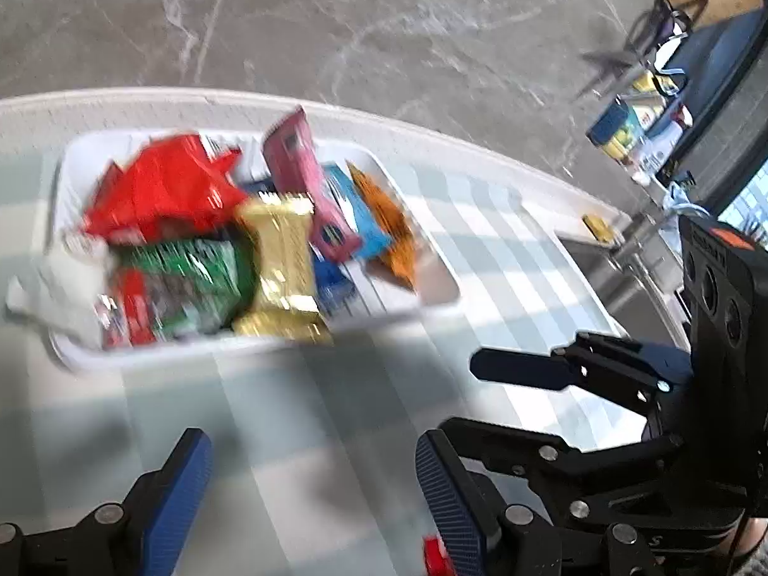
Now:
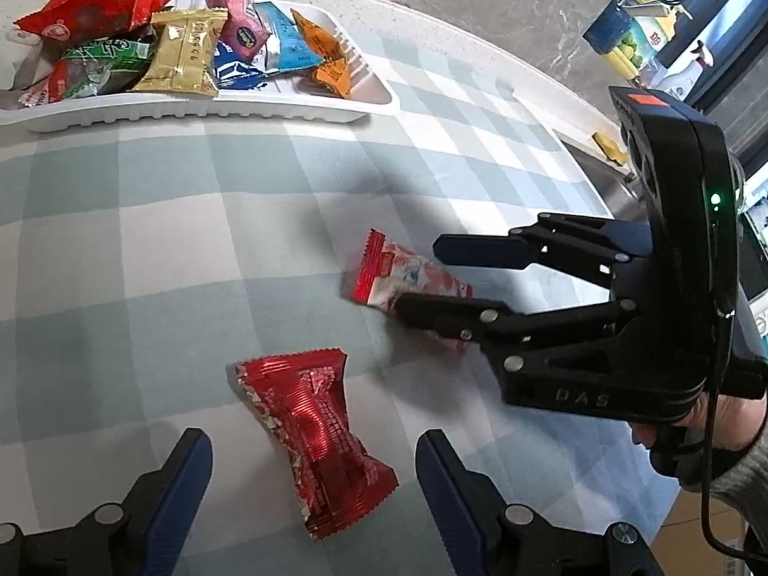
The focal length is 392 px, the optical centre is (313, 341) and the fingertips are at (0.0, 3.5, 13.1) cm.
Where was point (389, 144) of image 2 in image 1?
[452, 333]
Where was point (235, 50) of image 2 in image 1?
[322, 251]
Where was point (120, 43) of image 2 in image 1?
[204, 250]
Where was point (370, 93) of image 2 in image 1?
[437, 279]
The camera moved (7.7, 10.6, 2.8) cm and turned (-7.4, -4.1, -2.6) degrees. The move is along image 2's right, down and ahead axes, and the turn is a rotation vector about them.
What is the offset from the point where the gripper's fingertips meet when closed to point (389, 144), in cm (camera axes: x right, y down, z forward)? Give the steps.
In image 1: (452, 333)
Lens distortion: too large to triangulate
Depth ≈ 26.3 cm
Right of the camera ≈ 5.7 cm
Down from the camera ≈ -14.7 cm
From the fingertips = (right, down, depth) − fingertips = (5.7, -14.7, 26.3) − (0.0, 3.5, 13.1) = (5.7, -18.2, 13.2) cm
Would closing now pinch that exact spot? no
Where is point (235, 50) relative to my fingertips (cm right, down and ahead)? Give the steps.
In image 1: (322, 251)
Lens distortion: too large to triangulate
Depth ≈ 20.4 cm
Right of the camera ≈ -5.1 cm
Down from the camera ≈ -19.4 cm
From the fingertips = (right, down, depth) − fingertips = (-5.1, -19.4, 20.4) − (0.0, 3.5, 13.1) = (-5.1, -22.9, 7.3) cm
Would closing now pinch that exact spot? no
